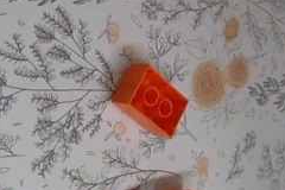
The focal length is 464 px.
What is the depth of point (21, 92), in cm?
27.8
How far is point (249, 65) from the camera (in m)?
0.420
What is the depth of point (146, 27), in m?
0.341
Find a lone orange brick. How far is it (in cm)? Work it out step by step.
Location: (149, 99)
Edge pixels: (121, 77), (180, 121)
Apparent size = sqrt((180 - 121)**2 + (121 - 77)**2) = 74 px
True size ~ 5.3 cm
Distance from the camera = focal length * true size / apparent size = 464 * 5.3 / 74 = 33.2 cm
